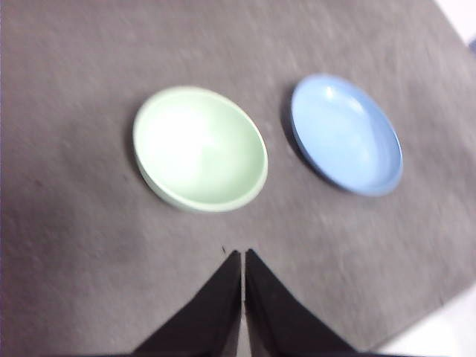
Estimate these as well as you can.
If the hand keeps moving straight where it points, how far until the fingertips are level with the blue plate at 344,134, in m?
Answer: 0.405m
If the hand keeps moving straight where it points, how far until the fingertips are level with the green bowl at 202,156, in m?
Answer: 0.256m
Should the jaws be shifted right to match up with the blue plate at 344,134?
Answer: Yes
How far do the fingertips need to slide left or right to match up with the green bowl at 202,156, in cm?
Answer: 4.7cm to the left
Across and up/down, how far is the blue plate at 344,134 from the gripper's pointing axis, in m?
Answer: 0.154m to the right and 0.046m down
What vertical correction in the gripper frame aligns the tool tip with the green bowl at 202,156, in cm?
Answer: 3.7cm down
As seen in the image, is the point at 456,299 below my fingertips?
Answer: Yes
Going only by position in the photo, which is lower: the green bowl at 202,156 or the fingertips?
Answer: The fingertips
